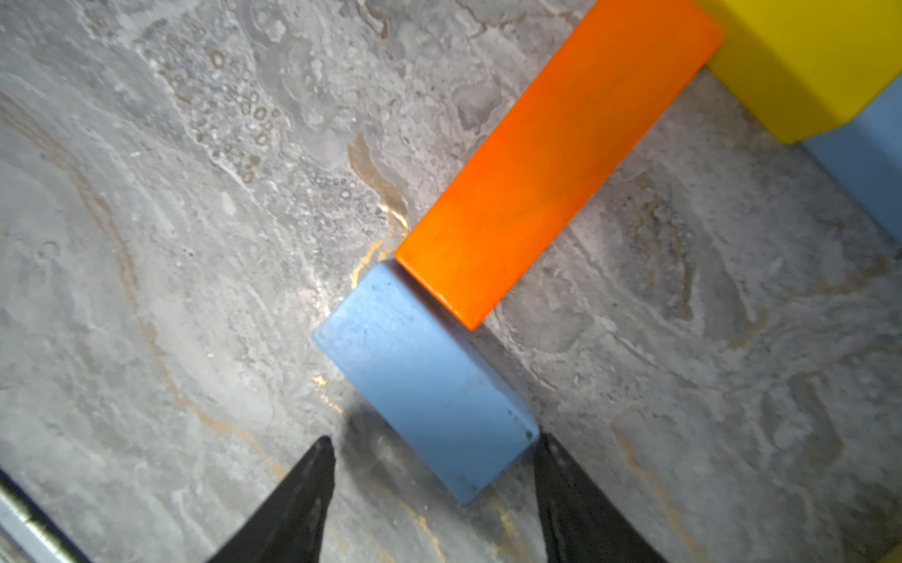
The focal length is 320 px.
up/down move to align with the orange long block at column 637, row 48 (tool frame) (m; positive means down): -0.100
alignment offset from the gripper axis to the light blue block at column 390, row 337 (m; use signs: + is right and down): -0.014, -0.037
left or right from the gripper to the yellow block at column 806, row 59: right
the orange long block at column 637, row 48 lateral offset from the fingertips (m; positive means right): +0.047
